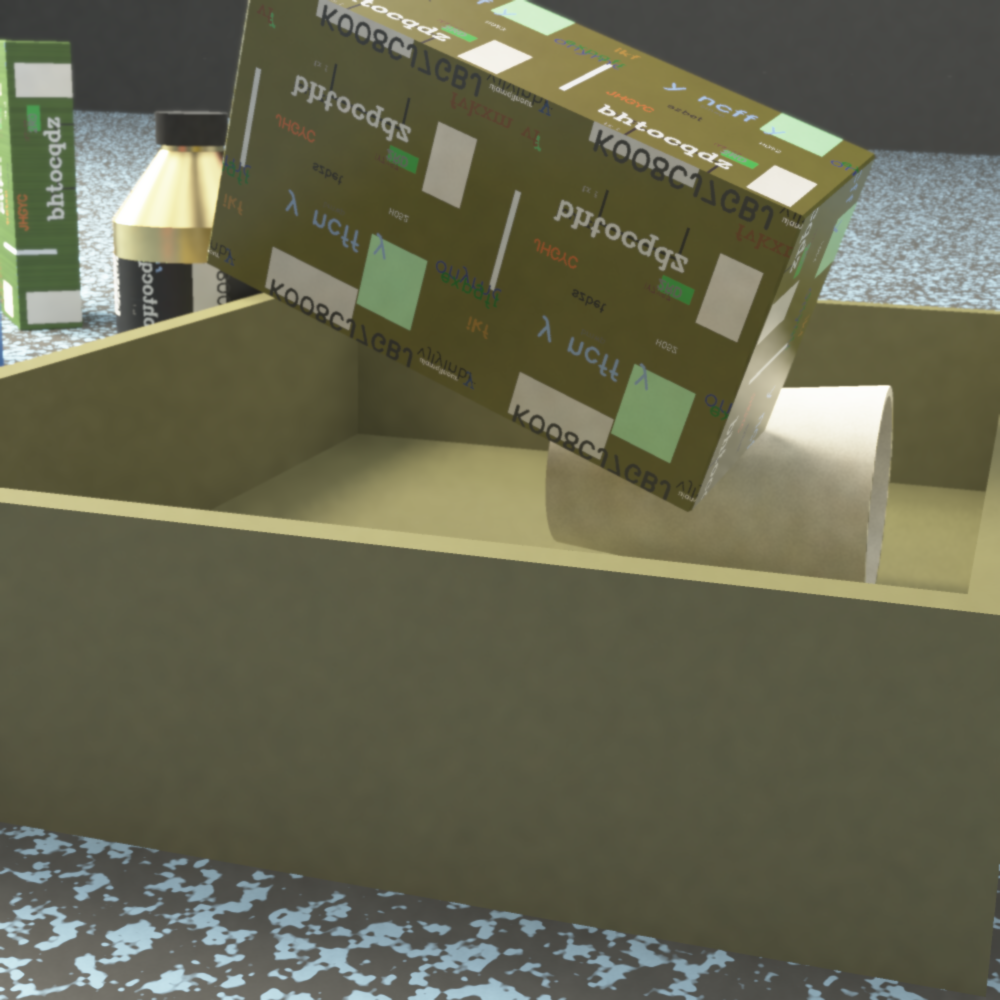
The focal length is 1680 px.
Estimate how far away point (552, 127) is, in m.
0.432
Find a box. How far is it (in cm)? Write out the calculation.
Position in the image: (535, 221)
Edge pixels: (234, 94), (800, 341)
Span in the image = sqrt((800 - 234)^2 + (341 - 94)^2) = 618 px
Physical span ≈ 17.5 cm
Depth = focal length * physical span / span in the image = 1680 * 17.5 / 618 = 47.6 cm
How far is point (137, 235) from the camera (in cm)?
68.0
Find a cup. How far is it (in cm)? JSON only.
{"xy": [760, 498], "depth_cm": 50.3}
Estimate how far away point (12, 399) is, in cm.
49.8
